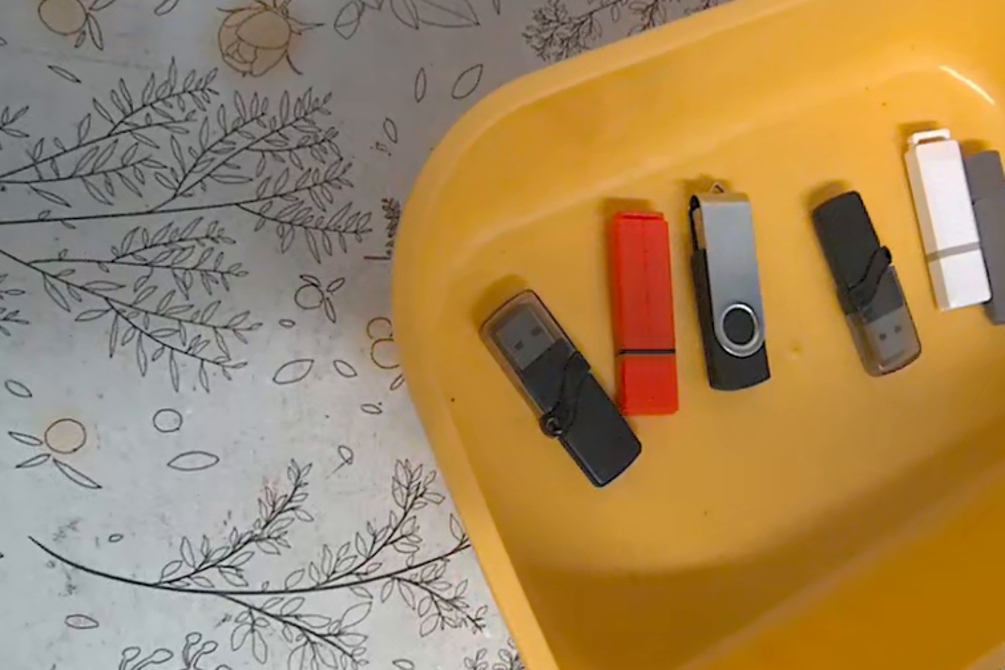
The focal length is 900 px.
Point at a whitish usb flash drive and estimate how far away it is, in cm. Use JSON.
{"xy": [935, 165], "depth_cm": 29.6}
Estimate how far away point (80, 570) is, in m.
0.215
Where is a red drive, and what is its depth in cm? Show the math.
Position in the image: (642, 237)
Opposite edges: (639, 213), (648, 415)
Apparent size = sqrt((648 - 639)^2 + (415 - 213)^2) = 202 px
Real size ≈ 5.5 cm
Depth = focal length * real size / apparent size = 900 * 5.5 / 202 = 24.5 cm
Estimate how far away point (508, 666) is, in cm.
24.9
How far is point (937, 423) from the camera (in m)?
0.299
